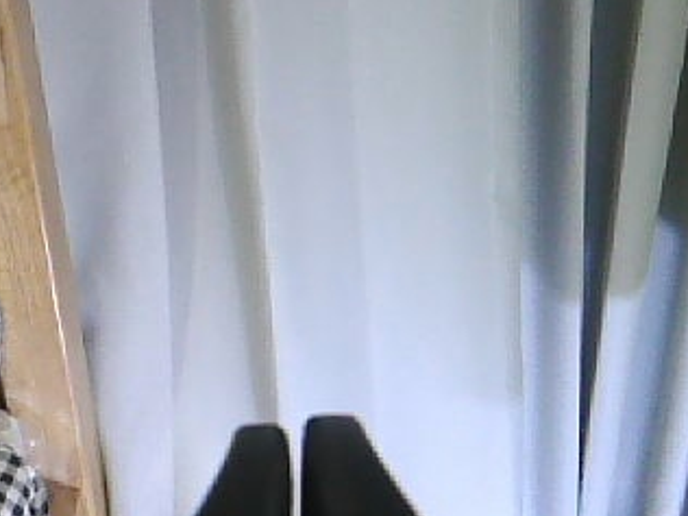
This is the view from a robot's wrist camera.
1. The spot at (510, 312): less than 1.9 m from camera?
yes
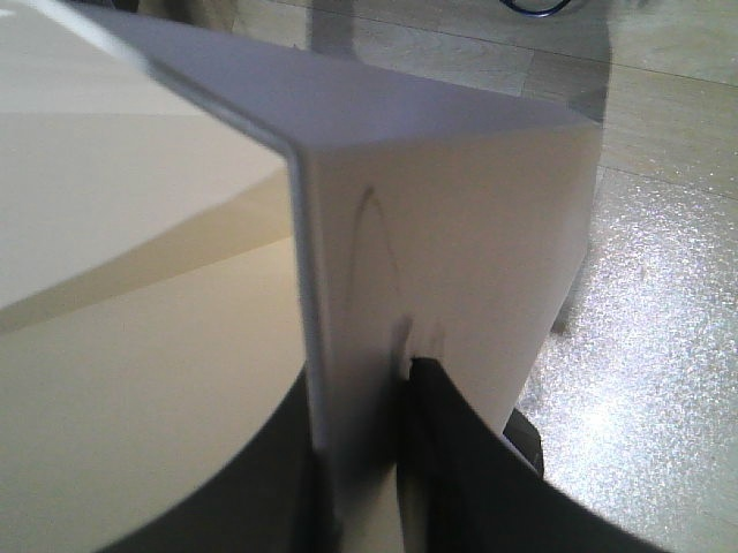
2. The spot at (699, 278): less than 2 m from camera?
yes
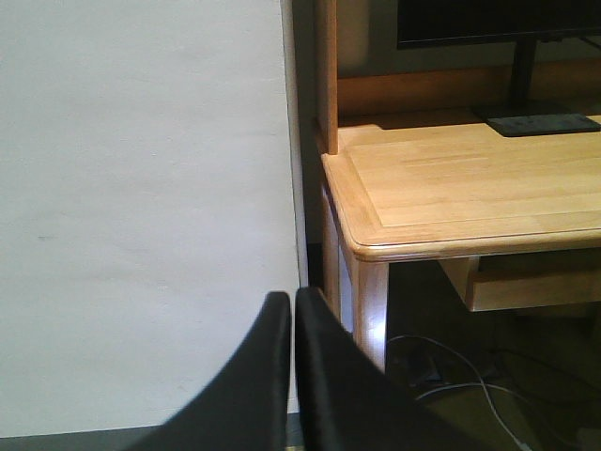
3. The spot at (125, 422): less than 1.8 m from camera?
yes
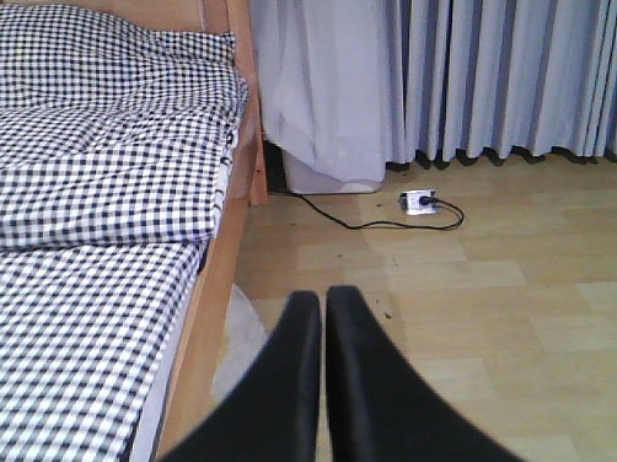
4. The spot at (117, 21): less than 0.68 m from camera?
no
